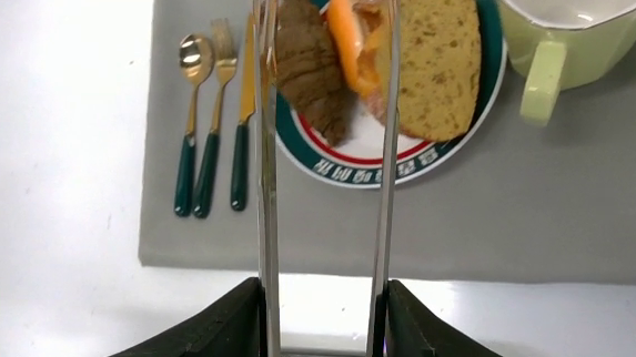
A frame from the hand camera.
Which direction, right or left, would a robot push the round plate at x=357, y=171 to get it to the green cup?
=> right
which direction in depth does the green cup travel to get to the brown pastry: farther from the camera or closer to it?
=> farther
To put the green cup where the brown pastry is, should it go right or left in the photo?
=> left
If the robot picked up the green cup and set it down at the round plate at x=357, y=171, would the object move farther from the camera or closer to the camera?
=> farther
